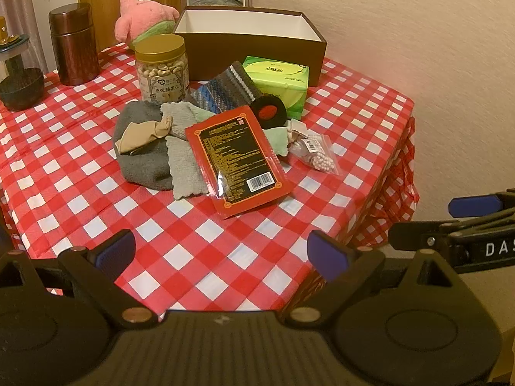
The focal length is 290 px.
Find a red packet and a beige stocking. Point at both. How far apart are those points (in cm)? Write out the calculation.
Red packet: at (238, 160), depth ≈ 41.5 cm
Beige stocking: at (144, 133), depth ≈ 43.3 cm
Gap in the image plane ≈ 15.0 cm
Depth gap = 43.3 - 41.5 = 1.8 cm
Total distance = sqrt(gap in the image plane^2 + depth gap^2) = sqrt(15.0^2 + 1.8^2) = 15.1 cm
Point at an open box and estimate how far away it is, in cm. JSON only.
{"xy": [255, 52], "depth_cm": 59.0}
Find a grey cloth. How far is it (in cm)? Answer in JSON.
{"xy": [142, 161], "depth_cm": 42.1}
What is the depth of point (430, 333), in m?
0.042
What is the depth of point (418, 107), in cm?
64.4
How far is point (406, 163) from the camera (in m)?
0.727
